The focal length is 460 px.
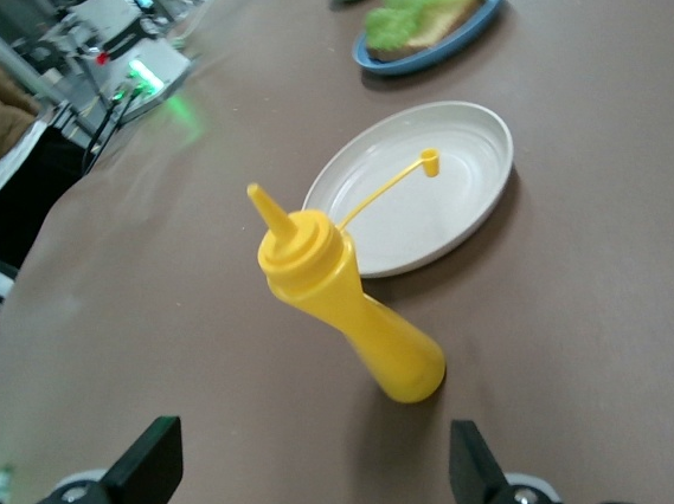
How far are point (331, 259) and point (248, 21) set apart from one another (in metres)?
1.128

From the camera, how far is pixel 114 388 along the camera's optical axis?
0.470 m

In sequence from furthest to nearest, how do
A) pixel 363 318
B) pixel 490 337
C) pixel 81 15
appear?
pixel 81 15 > pixel 490 337 > pixel 363 318

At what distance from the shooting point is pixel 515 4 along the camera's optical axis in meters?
0.527

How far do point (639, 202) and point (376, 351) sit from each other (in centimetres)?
20.2

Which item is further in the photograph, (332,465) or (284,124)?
(284,124)

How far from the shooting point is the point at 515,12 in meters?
0.516

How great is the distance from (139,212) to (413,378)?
60.4 cm

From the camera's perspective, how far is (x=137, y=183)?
817mm

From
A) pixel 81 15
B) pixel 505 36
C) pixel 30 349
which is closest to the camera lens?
pixel 505 36

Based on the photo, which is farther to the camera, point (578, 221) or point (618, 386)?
point (578, 221)

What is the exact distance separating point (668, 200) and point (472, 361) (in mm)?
160

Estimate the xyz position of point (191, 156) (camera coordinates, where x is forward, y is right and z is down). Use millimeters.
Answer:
(764, -240, -157)

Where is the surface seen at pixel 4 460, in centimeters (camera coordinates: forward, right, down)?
(49.5, -35.8, 22.5)

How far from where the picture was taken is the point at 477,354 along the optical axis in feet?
0.929

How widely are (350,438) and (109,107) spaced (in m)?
1.134

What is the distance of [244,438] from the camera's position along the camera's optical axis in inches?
13.39

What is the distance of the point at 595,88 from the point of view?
0.375 m

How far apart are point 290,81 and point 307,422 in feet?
1.917

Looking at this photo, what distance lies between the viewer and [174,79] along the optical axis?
111.8 centimetres

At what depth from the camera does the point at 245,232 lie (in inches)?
20.61

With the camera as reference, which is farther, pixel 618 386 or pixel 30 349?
pixel 30 349

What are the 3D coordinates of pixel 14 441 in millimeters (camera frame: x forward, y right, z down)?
(507, -355, 210)
